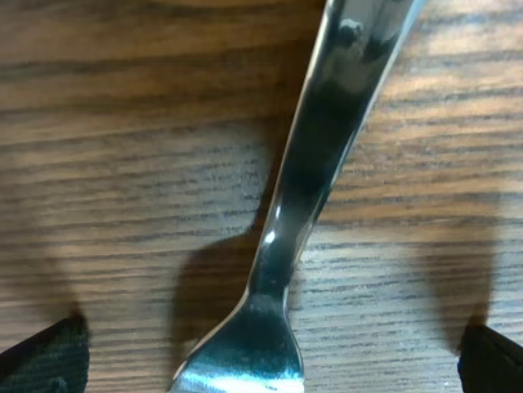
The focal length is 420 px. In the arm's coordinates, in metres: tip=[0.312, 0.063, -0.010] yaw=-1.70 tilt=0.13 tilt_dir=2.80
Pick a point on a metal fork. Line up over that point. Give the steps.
Metal fork: pixel (240, 376)
Where the gripper would land: (272, 338)
Error right in the image ≈ -0.006 m
Error up in the image ≈ 0.005 m, after correcting for the viewing angle (in raw pixels, the point is below the landing spot)
Image right, in the arm's axes = (cos(yaw), sin(yaw)) = (cos(-1.70), sin(-1.70)) = (-0.129, -0.992)
Image up, in the arm's axes = (-sin(yaw), cos(yaw)) = (0.992, -0.129)
Move = error right × image right + error up × image up = -0.006 × (-0.129, -0.992) + 0.005 × (0.992, -0.129) = (0.006, 0.005) m
Goal = tip + move = (0.312, 0.063) + (0.006, 0.005) = (0.318, 0.068) m
Length of the move = √(0.006² + 0.005²) = 0.008 m
Lined up before the move (within 0.02 m)? 0.008 < 0.02, so yes
